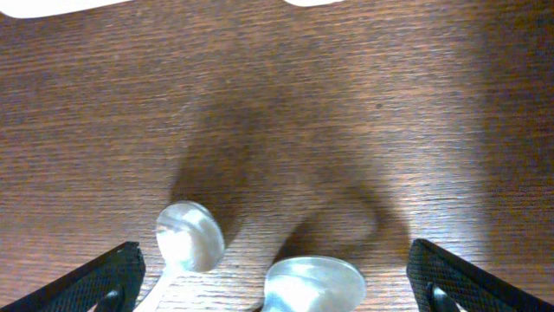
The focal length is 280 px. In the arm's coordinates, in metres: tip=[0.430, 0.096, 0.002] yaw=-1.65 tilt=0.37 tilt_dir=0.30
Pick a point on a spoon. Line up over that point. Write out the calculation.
Spoon: at (314, 282)
Spot straight below the gripper: (279, 244)
Offset right in the image ≈ 0.014 m
Offset up in the image ≈ -0.008 m
Image right, in the arm's axes = (cos(yaw), sin(yaw)) = (cos(-1.65), sin(-1.65)) = (-0.079, -0.997)
Image up, in the arm's axes = (-sin(yaw), cos(yaw)) = (0.997, -0.079)
Move = offset right × image right + offset up × image up = 0.014 × (-0.079, -0.997) + (-0.008) × (0.997, -0.079) = (-0.009, -0.013) m
Goal = tip + move = (0.430, 0.096) + (-0.009, -0.013) = (0.421, 0.083) m
Distance to move = √((-0.009)² + (-0.013)²) = 0.016 m
Lined up before moving (within 0.02 m)? 0.016 < 0.02, so yes
